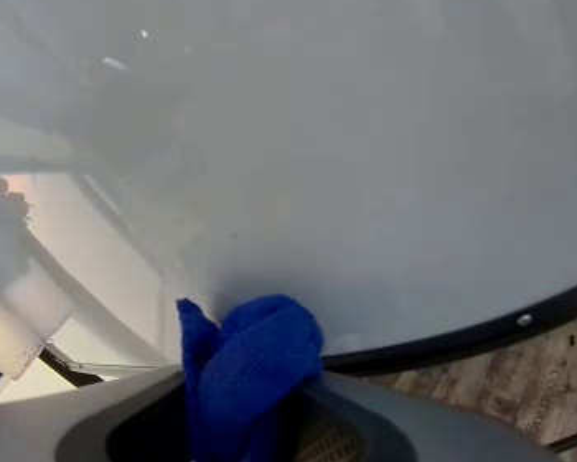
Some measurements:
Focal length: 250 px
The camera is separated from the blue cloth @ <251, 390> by 7.5 cm.
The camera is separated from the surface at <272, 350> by 8.1 cm.
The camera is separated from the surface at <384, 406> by 6.5 cm.
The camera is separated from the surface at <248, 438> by 7.5 cm.
